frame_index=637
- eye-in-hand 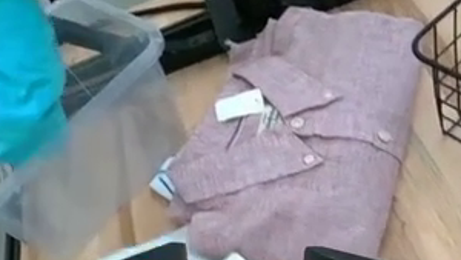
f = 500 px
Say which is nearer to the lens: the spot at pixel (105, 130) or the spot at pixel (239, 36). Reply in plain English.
In this photo, of the spot at pixel (105, 130) and the spot at pixel (239, 36), the one closer to the camera is the spot at pixel (105, 130).
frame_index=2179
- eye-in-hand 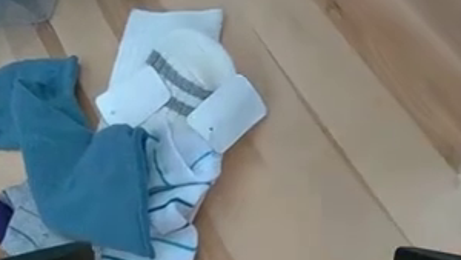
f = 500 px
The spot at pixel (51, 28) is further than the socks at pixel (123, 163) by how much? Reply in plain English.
The distance from the camera to the spot at pixel (51, 28) minus the distance to the socks at pixel (123, 163) comes out to 5 in.
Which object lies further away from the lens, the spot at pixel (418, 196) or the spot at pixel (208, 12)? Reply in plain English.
Of the spot at pixel (418, 196) and the spot at pixel (208, 12), the camera is farther from the spot at pixel (208, 12).
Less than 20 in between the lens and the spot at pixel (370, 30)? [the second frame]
Yep
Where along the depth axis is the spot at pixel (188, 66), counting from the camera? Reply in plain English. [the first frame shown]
Relative to the camera, the spot at pixel (188, 66) sits at a depth of 27 in.
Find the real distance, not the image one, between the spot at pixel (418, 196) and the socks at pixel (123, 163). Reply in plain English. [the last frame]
As the crow flies, the spot at pixel (418, 196) to the socks at pixel (123, 163) is 7 in.
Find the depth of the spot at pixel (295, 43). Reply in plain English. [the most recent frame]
Along the camera's viewing axis, the spot at pixel (295, 43) is 14 in out.
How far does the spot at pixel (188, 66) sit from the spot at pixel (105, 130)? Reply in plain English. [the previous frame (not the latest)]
The distance from the spot at pixel (105, 130) to the spot at pixel (188, 66) is 9 in.
